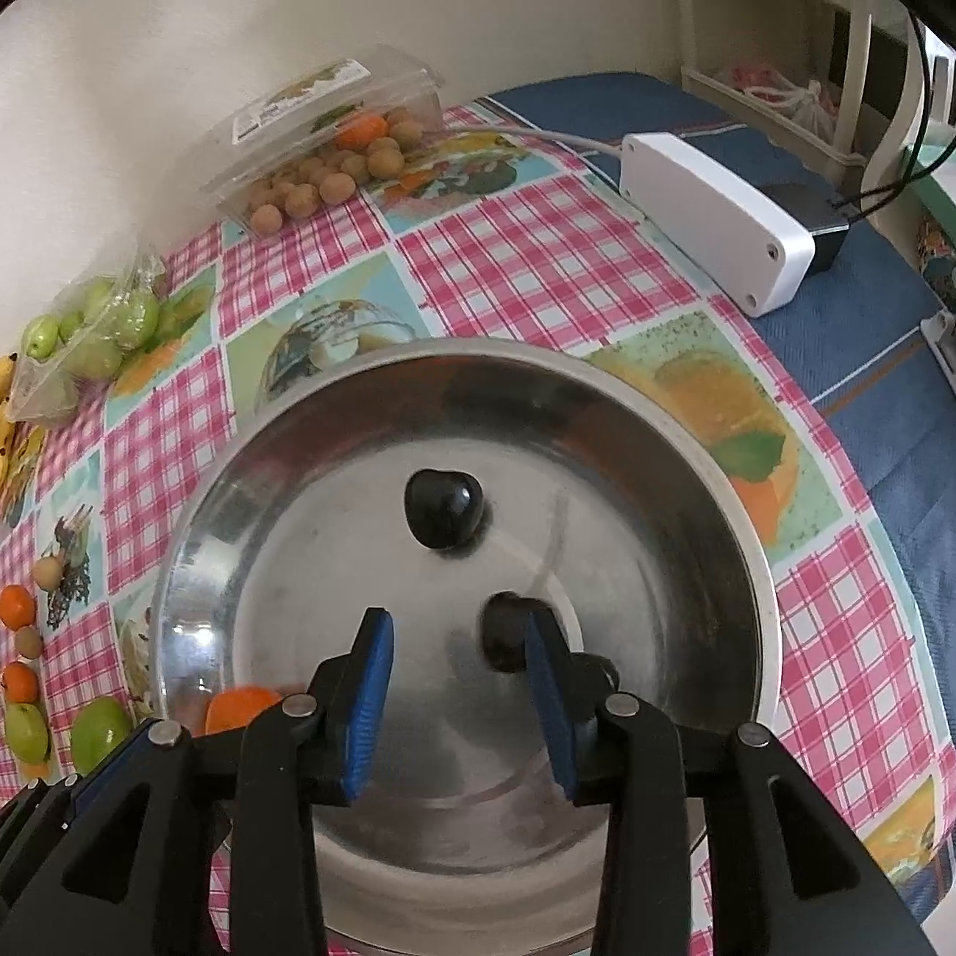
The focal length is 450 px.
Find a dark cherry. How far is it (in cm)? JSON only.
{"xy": [443, 502], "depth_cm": 15.6}
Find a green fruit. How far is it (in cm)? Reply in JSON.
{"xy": [99, 728], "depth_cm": 16.2}
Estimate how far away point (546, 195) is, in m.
0.219
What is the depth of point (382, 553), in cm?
18.0
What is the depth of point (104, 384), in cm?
27.8
